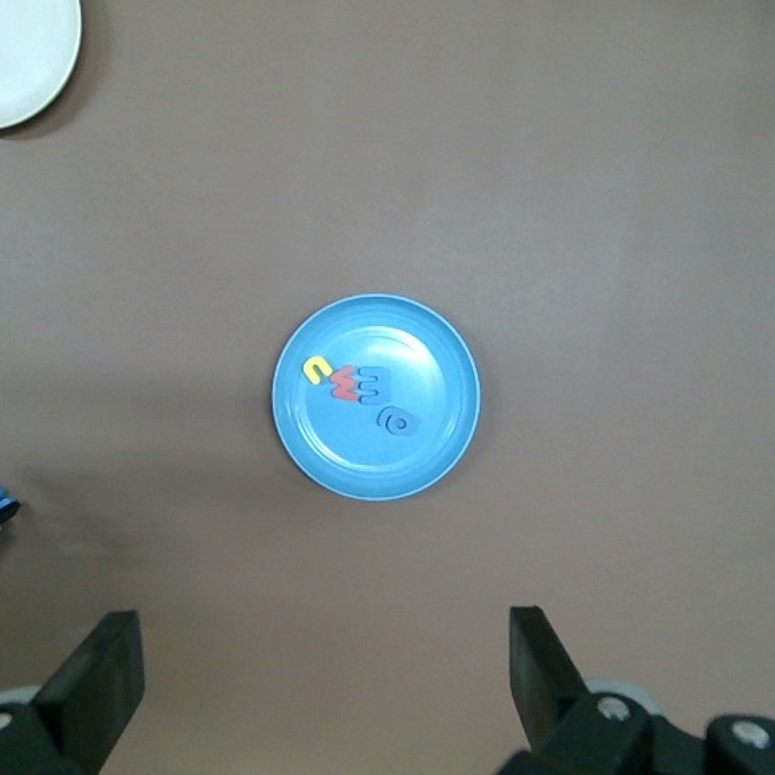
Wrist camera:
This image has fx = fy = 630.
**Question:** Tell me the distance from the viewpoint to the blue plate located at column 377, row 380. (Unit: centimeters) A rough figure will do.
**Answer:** 61cm

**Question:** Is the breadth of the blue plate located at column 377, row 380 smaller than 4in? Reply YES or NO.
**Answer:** NO

